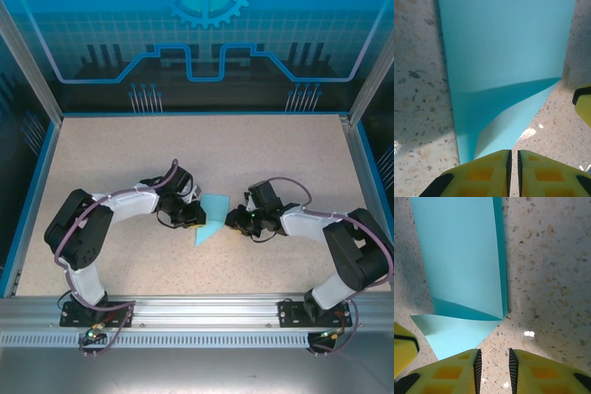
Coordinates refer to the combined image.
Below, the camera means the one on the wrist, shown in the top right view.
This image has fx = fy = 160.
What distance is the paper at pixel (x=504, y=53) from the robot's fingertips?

About 65mm.

